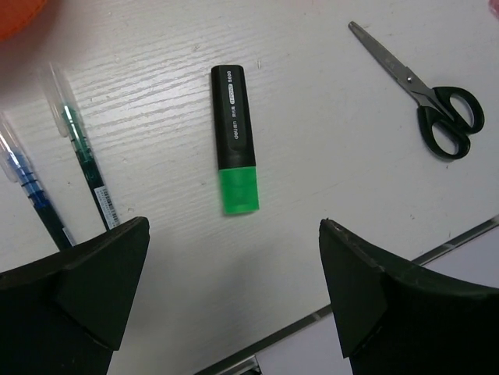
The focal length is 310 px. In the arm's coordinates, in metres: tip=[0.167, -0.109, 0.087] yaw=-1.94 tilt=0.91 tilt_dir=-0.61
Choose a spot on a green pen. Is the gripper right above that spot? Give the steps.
Green pen: pixel (56, 86)
Going straight down, the gripper lands at: (205, 211)
Error right in the image ≈ -0.098 m
Error up in the image ≈ 0.083 m
Image right, in the arm's axes = (cos(yaw), sin(yaw)) = (cos(-1.94), sin(-1.94)) = (-0.361, -0.933)
Image up, in the arm's axes = (-sin(yaw), cos(yaw)) = (0.933, -0.361)
Move = error right × image right + error up × image up = -0.098 × (-0.361, -0.933) + 0.083 × (0.933, -0.361) = (0.113, 0.061) m
Target = tip + move = (0.167, -0.109) + (0.113, 0.061) = (0.280, -0.048) m
Length of the move = √(0.113² + 0.061²) = 0.128 m
Lined up (within 0.02 m)? 0.128 ≥ 0.02, so no
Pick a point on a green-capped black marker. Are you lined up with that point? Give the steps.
Green-capped black marker: pixel (231, 107)
Going straight down, the gripper lands at: (205, 211)
Error right in the image ≈ 0.016 m
Error up in the image ≈ 0.074 m
Image right, in the arm's axes = (cos(yaw), sin(yaw)) = (cos(-1.94), sin(-1.94)) = (-0.361, -0.933)
Image up, in the arm's axes = (-sin(yaw), cos(yaw)) = (0.933, -0.361)
Move = error right × image right + error up × image up = 0.016 × (-0.361, -0.933) + 0.074 × (0.933, -0.361) = (0.063, -0.042) m
Target = tip + move = (0.167, -0.109) + (0.063, -0.042) = (0.230, -0.151) m
Length of the move = √(0.063² + (-0.042)²) = 0.076 m
Lined up (within 0.02 m)? 0.076 ≥ 0.02, so no
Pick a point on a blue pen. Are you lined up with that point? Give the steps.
Blue pen: pixel (14, 162)
Going straight down, the gripper lands at: (205, 211)
Error right in the image ≈ -0.121 m
Error up in the image ≈ 0.033 m
Image right, in the arm's axes = (cos(yaw), sin(yaw)) = (cos(-1.94), sin(-1.94)) = (-0.361, -0.933)
Image up, in the arm's axes = (-sin(yaw), cos(yaw)) = (0.933, -0.361)
Move = error right × image right + error up × image up = -0.121 × (-0.361, -0.933) + 0.033 × (0.933, -0.361) = (0.074, 0.101) m
Target = tip + move = (0.167, -0.109) + (0.074, 0.101) = (0.241, -0.008) m
Length of the move = √(0.074² + 0.101²) = 0.125 m
Lined up (within 0.02 m)? 0.125 ≥ 0.02, so no
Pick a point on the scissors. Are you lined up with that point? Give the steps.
Scissors: pixel (437, 112)
Going straight down, the gripper lands at: (205, 211)
Error right in the image ≈ 0.204 m
Error up in the image ≈ 0.084 m
Image right, in the arm's axes = (cos(yaw), sin(yaw)) = (cos(-1.94), sin(-1.94)) = (-0.361, -0.933)
Image up, in the arm's axes = (-sin(yaw), cos(yaw)) = (0.933, -0.361)
Move = error right × image right + error up × image up = 0.204 × (-0.361, -0.933) + 0.084 × (0.933, -0.361) = (0.005, -0.221) m
Target = tip + move = (0.167, -0.109) + (0.005, -0.221) = (0.172, -0.330) m
Length of the move = √(0.005² + (-0.221)²) = 0.221 m
Lined up (within 0.02 m)? 0.221 ≥ 0.02, so no
